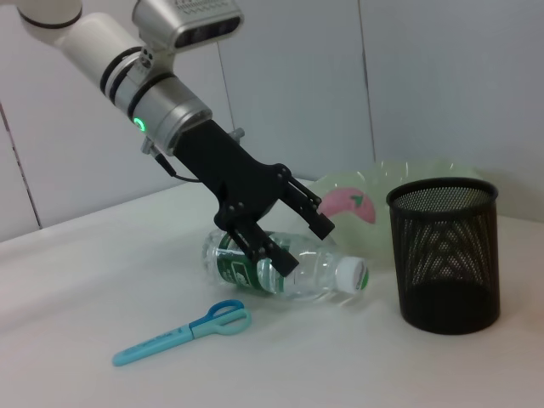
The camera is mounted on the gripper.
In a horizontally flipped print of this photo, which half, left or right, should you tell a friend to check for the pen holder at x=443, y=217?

left

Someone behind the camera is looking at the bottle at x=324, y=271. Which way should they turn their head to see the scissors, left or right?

left

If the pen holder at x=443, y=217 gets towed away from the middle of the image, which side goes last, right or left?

left

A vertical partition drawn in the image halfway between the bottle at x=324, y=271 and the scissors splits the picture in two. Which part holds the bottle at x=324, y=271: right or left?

right

